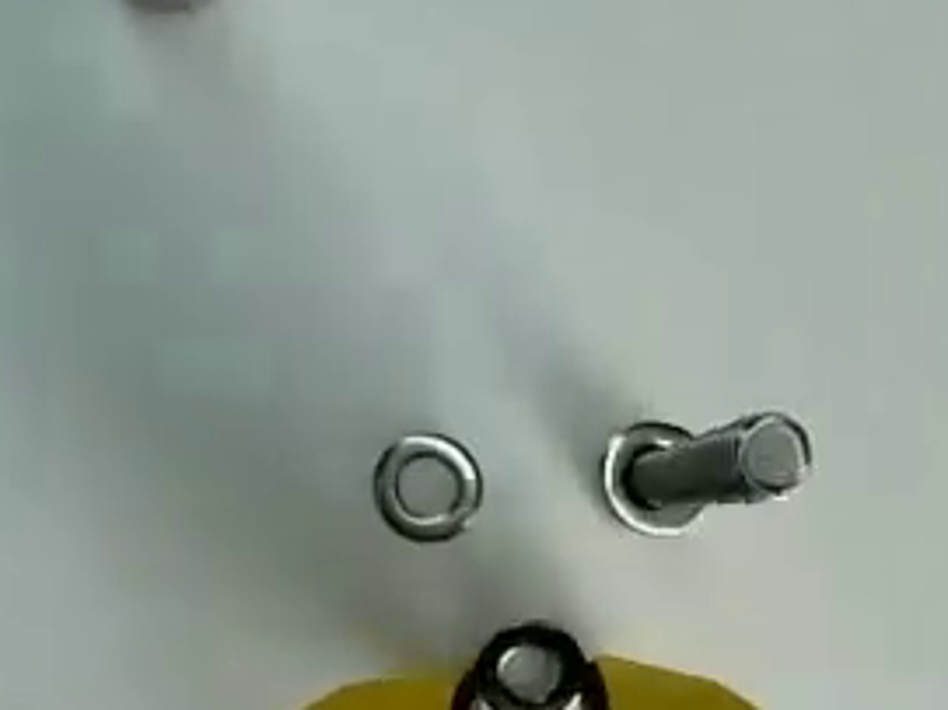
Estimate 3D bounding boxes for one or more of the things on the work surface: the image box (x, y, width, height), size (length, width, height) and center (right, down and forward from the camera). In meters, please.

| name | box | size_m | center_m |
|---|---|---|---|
| silver metal bolt | [602, 413, 210, 122] | [0.018, 0.015, 0.060] | [0.031, 0.017, 0.101] |

